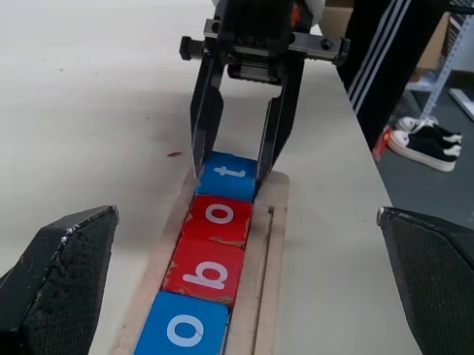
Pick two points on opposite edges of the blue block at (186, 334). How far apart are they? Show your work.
Actual size ≈ 3.1 cm
Endpoints: (145, 324), (221, 343)
Apparent size = √((221 − 145)² + (343 − 324)²) = 78 px
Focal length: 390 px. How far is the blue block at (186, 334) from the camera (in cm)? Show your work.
Depth = focal length × actual size ÷ apparent size = 390 × 3.1 ÷ 78 = 15.5 cm
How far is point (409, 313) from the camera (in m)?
0.088
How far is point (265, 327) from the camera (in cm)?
16.1
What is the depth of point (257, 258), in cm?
18.9
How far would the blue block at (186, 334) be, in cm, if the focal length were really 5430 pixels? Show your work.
Depth = focal length × actual size ÷ apparent size = 5430 × 3.1 ÷ 78 = 215.8 cm
